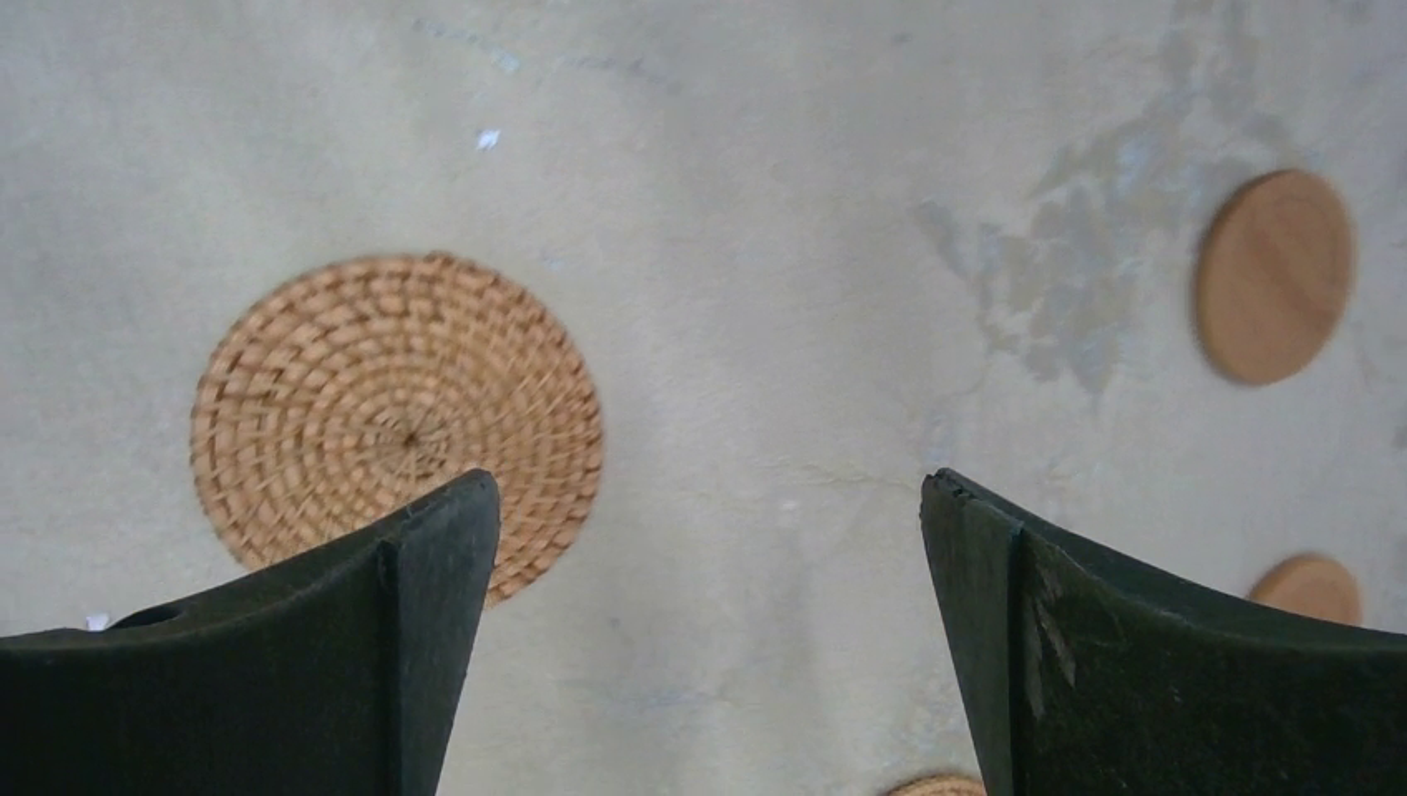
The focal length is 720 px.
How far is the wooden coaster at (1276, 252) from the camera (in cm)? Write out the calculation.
Actual size: about 9.0 cm
Edge pixels: (1242, 380), (1306, 172)
Size in the image = sqrt((1306 - 1242)^2 + (380 - 172)^2) = 218 px
Depth = focal length * actual size / size in the image = 720 * 9.0 / 218 = 29.7 cm
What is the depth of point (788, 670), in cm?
26.3
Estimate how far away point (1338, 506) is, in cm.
35.5
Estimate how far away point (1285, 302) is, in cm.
30.9
